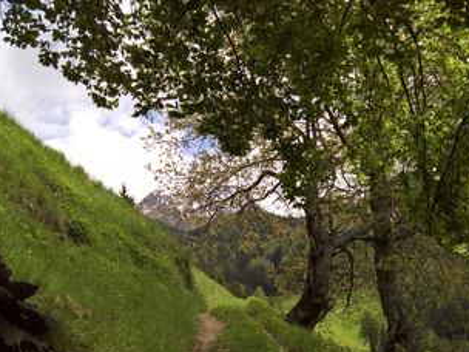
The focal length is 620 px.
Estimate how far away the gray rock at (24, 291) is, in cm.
745.1
